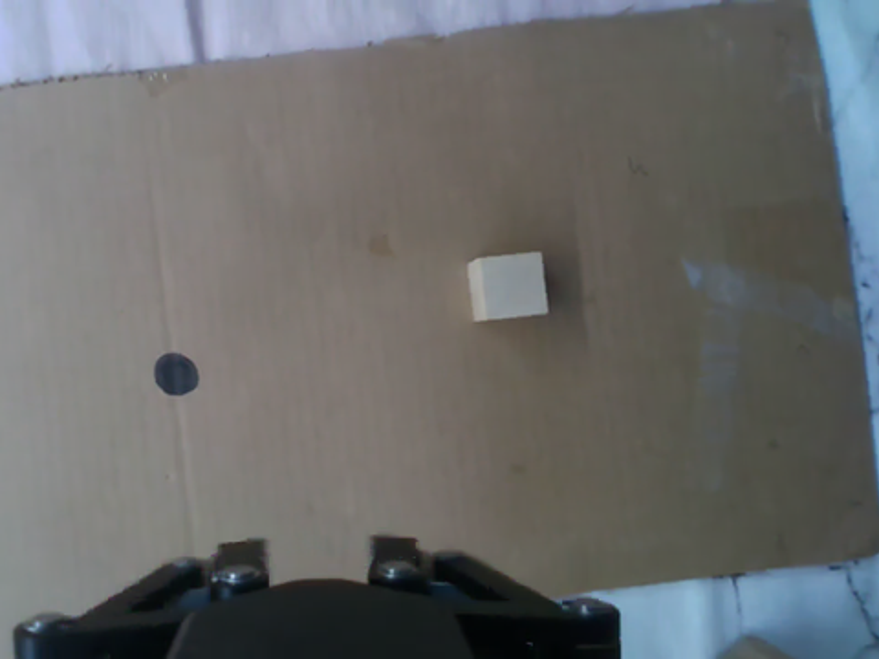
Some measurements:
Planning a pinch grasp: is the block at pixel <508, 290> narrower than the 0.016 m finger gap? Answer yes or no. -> no
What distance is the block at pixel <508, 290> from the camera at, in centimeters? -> Relative to the camera, the block at pixel <508, 290> sits at a depth of 39.8 cm.
